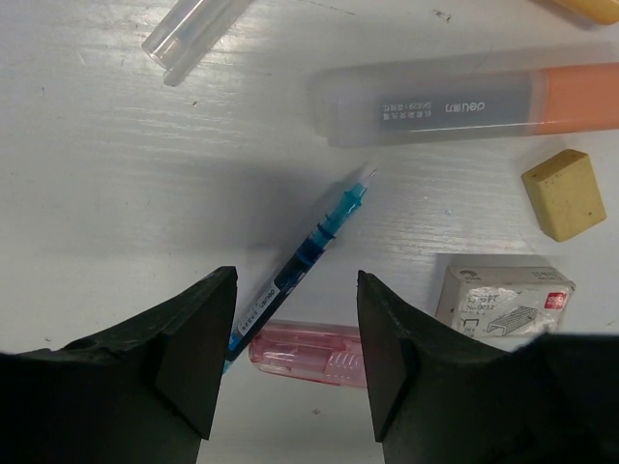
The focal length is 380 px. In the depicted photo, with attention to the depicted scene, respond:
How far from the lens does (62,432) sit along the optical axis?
52 millimetres

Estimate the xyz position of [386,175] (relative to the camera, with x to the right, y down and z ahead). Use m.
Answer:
(0.031, -0.025, 0.155)

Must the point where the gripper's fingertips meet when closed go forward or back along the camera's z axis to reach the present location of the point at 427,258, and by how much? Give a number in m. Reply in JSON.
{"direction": "forward", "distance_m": 0.023}

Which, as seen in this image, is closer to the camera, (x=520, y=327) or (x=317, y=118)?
(x=317, y=118)

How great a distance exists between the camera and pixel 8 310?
169 millimetres

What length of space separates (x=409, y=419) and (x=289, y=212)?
0.10 metres

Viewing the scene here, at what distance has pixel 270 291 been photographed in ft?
0.56

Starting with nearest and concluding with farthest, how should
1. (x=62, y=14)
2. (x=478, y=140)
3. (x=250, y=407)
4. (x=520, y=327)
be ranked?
(x=62, y=14) < (x=478, y=140) < (x=520, y=327) < (x=250, y=407)

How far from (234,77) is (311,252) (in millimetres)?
74

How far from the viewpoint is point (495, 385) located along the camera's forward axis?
4.3 centimetres

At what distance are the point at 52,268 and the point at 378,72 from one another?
0.16 m

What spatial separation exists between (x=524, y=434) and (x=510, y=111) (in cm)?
12.6

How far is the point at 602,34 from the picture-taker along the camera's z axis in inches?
5.49

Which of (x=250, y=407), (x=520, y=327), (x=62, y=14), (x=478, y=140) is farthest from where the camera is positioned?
(x=250, y=407)

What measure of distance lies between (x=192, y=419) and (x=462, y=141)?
13.7 centimetres

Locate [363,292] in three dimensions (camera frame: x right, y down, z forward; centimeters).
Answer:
(1.8, 1.9, 12.5)

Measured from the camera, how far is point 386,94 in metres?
0.14

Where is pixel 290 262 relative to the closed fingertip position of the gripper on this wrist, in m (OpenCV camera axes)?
(-0.002, -0.005, 0.015)

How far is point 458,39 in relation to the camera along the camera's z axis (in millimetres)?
137

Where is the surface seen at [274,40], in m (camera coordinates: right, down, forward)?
(-0.012, -0.069, 0.133)

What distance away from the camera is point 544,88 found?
0.13 m

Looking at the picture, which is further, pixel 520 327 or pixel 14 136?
pixel 520 327

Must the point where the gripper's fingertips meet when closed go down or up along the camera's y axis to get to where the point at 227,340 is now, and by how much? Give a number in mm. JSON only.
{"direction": "down", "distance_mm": 21}

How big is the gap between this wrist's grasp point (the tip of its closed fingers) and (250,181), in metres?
0.04

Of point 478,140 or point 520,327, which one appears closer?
point 478,140

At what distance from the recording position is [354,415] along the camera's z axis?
209 millimetres
